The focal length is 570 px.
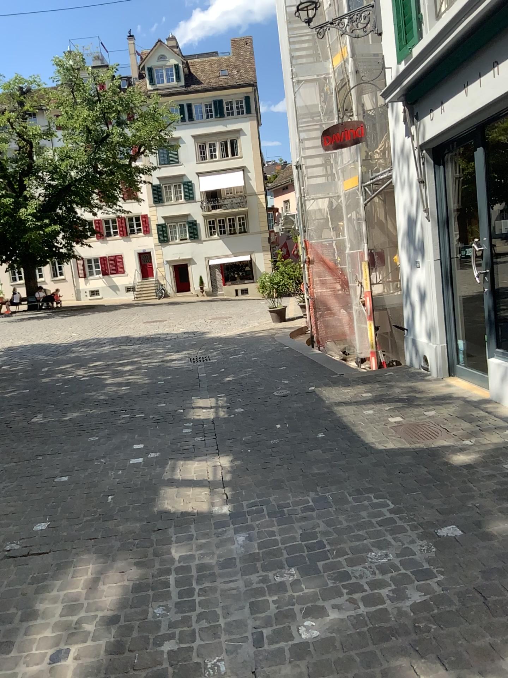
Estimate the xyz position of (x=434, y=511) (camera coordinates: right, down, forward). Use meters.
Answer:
(0.96, 0.94, 3.06)

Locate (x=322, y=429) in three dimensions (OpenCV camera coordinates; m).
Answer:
(0.58, 0.79, 4.87)

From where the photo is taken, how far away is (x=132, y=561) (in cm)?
292

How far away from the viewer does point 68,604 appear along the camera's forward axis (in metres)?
2.57

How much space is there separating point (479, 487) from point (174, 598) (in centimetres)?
183

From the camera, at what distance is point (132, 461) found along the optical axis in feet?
14.9

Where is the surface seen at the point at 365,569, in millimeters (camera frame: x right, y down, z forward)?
(501, 1057, 2586)

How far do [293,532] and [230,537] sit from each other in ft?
1.14

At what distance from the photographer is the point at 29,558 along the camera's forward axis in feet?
9.98

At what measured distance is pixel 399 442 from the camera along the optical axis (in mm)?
4250

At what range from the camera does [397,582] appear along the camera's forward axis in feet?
8.04

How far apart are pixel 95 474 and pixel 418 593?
2722mm

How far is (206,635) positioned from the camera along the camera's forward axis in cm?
227

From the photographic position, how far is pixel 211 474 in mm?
4109

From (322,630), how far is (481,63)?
14.1ft

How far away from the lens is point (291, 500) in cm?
347
